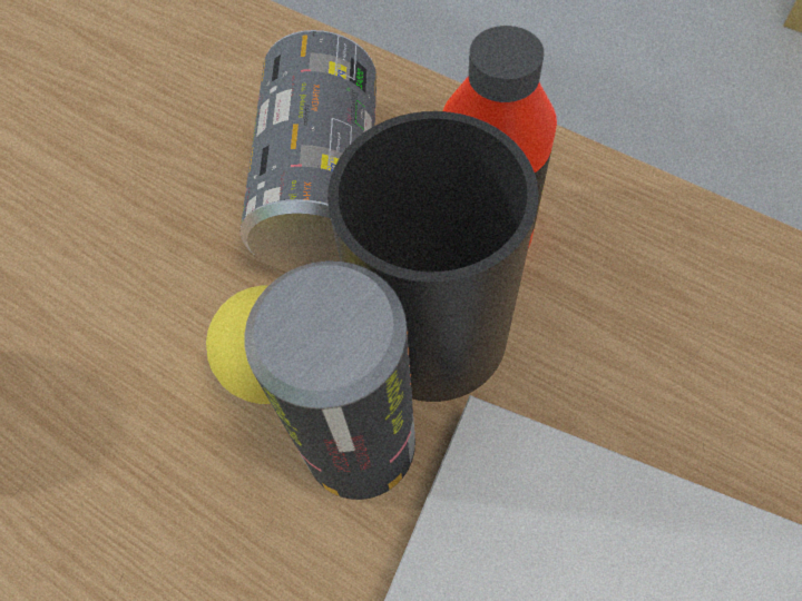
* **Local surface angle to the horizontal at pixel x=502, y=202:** 90°
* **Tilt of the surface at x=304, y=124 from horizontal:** 2°
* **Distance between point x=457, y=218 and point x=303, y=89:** 10.8 centimeters
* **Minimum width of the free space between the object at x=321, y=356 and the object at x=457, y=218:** 0.5 centimeters
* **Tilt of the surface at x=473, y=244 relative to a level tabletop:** 90°
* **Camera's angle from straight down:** 28°
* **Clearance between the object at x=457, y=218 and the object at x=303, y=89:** 0.9 centimeters
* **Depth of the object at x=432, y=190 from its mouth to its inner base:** 11.8 centimeters
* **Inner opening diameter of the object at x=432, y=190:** 7.1 centimeters
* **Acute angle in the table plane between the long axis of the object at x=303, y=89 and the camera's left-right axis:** 89°
